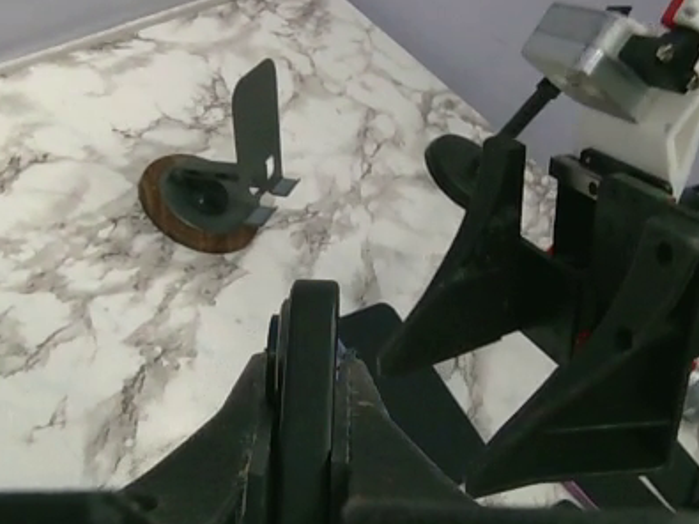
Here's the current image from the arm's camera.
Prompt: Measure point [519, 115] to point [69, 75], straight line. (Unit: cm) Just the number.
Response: 42.9

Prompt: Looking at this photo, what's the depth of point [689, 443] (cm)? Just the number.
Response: 67.1

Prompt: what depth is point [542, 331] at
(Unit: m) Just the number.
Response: 0.330

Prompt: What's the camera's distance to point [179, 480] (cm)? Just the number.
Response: 8.2

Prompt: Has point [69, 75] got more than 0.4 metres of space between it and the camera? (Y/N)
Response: Y

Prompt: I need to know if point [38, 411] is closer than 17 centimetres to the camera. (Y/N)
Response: N

